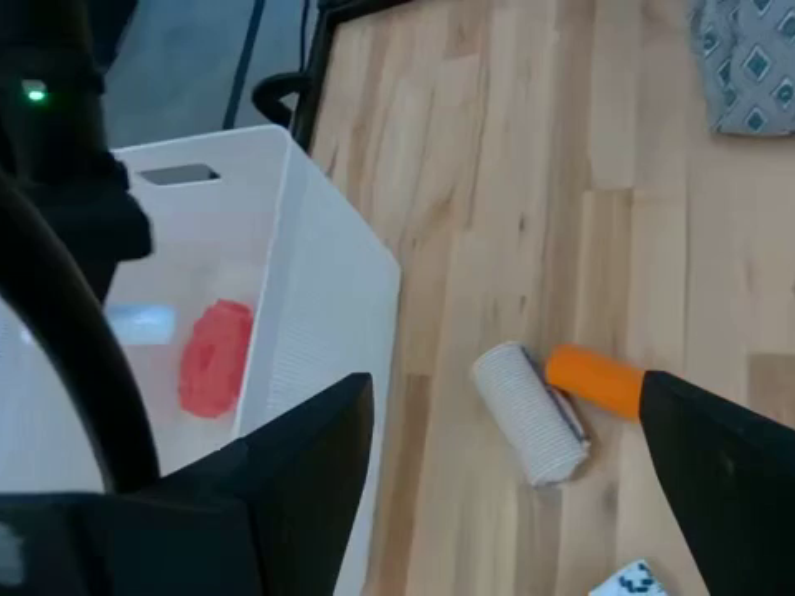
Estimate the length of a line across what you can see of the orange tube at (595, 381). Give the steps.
True span ≈ 3.7 cm
Opposite edges: (588, 399), (607, 356)
Span in pixels = √((607 − 588)² + (399 − 356)²) = 47 px
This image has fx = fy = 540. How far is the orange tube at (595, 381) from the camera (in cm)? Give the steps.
Distance from the camera = focal length × true span ÷ span in pixels = 540 × 3.7 ÷ 47 = 42.5 cm
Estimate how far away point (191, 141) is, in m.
0.401
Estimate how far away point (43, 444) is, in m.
0.478
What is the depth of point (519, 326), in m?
0.485
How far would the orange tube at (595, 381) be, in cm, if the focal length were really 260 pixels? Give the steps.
Distance from the camera = focal length × true span ÷ span in pixels = 260 × 3.7 ÷ 47 = 20.5 cm
